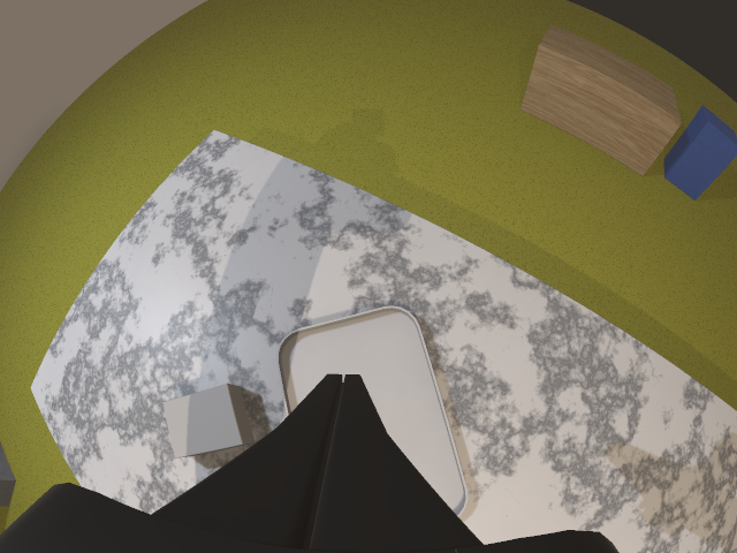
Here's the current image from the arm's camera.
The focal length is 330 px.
[request] Which one is farther, camera-wise: the spot at x=524, y=464 or the spot at x=603, y=66?
[reply] The spot at x=603, y=66.
[request] Tell me how far into the scene the spot at x=508, y=258 sits, measured from the camera. [cm] A rough figure will do.
[reply] 111 centimetres.
[request] Camera-to-box seen at x=207, y=421 range? [cm] A rough figure will do.
[reply] 32 centimetres.
[request] From the camera's point of view, which is nearer: the spot at x=589, y=336 or the spot at x=713, y=358?
[reply] The spot at x=589, y=336.
